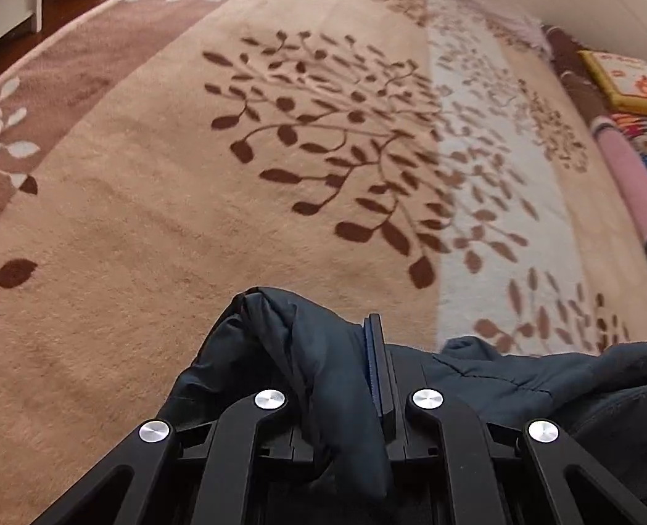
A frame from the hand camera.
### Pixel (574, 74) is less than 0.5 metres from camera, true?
No

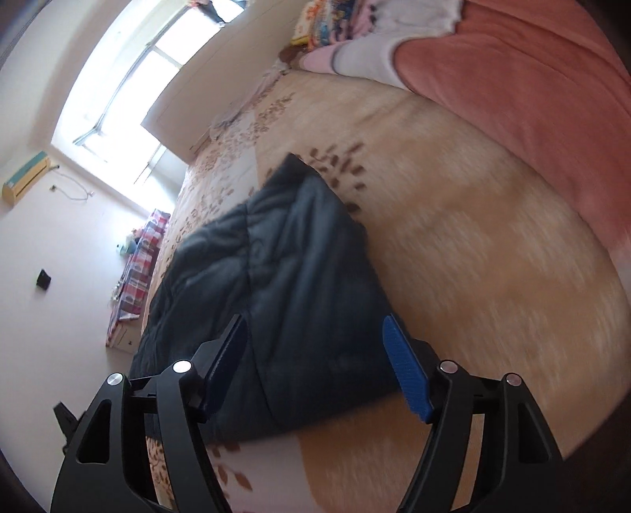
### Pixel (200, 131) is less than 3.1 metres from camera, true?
Yes

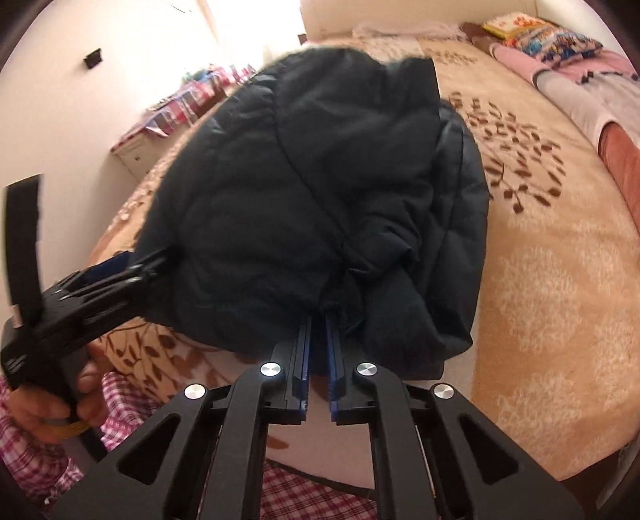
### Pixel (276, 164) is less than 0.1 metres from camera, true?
No

